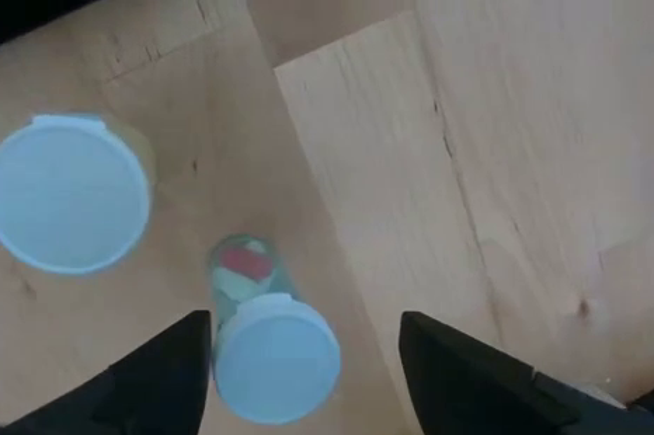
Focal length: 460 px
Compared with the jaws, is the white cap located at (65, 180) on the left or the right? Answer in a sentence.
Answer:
In the photo, the white cap located at (65, 180) is found to the left of the gripper.
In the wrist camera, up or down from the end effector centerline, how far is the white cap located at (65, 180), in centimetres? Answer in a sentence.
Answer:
Seen from the wrist camera, the white cap located at (65, 180) sits off the gripper axis vertically, at 4.1 cm up.
